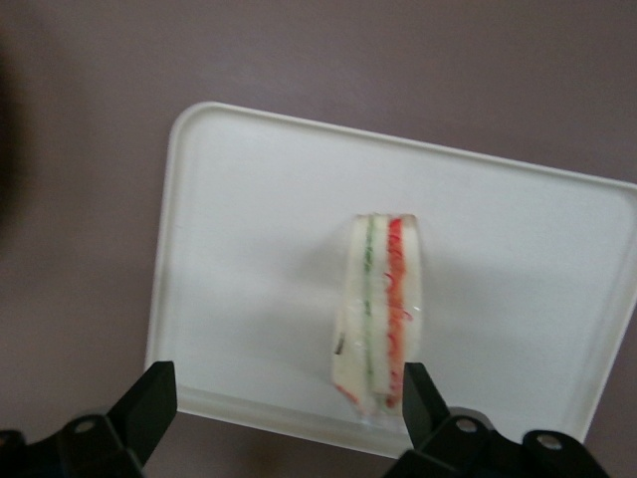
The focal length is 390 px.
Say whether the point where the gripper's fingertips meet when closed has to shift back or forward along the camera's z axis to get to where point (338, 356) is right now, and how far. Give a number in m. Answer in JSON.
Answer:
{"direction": "forward", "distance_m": 0.143}

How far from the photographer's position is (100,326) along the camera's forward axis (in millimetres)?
347

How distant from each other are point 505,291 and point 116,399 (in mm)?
361

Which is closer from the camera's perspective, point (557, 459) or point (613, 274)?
point (557, 459)

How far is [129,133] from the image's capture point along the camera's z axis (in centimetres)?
31.4

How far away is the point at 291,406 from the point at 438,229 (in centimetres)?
20.3

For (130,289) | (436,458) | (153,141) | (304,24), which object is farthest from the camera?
(130,289)

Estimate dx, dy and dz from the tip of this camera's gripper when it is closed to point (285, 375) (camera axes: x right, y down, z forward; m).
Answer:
(-0.020, 0.064, 0.178)

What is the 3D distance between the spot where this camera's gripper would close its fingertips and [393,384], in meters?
0.159

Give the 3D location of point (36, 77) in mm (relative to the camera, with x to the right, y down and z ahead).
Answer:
(-230, -135, 310)

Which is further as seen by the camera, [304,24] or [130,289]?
[130,289]

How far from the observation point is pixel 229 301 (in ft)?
1.091

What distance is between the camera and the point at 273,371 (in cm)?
34.2

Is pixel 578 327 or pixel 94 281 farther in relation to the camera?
pixel 94 281

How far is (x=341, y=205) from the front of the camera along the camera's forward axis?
1.023 ft

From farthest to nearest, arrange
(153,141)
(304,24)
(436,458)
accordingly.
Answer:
(153,141)
(304,24)
(436,458)

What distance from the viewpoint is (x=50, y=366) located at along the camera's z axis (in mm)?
358

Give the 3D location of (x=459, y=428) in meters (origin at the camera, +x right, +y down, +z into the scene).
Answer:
(0.037, 0.049, 0.102)

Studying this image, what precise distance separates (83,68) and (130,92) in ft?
0.138

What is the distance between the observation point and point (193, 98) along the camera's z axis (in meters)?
0.305

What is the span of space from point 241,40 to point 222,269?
0.182m

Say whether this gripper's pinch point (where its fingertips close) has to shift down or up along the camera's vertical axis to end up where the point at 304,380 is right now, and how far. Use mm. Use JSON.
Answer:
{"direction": "down", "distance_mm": 69}

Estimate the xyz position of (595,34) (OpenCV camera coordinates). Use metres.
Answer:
(0.198, -0.152, 0.278)

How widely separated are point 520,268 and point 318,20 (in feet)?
0.819

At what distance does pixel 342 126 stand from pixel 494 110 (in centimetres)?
11.6

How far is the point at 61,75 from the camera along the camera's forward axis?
30.9cm

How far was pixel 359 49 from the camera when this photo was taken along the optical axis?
0.291 metres
